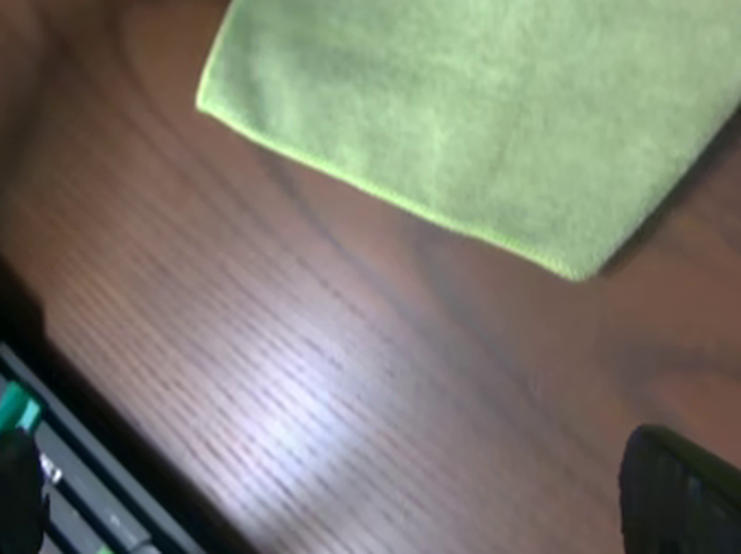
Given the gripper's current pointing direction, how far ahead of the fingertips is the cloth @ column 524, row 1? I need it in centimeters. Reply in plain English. For the fingertips to be even with the cloth @ column 524, row 1, the arm must advance 21.7 centimeters.
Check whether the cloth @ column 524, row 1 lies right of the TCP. yes
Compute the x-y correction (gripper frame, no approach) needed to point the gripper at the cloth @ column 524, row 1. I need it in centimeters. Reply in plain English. The in-plane displacement from the gripper axis to the cloth @ column 524, row 1 amounts to 7.9 centimeters right and 3.6 centimeters up.
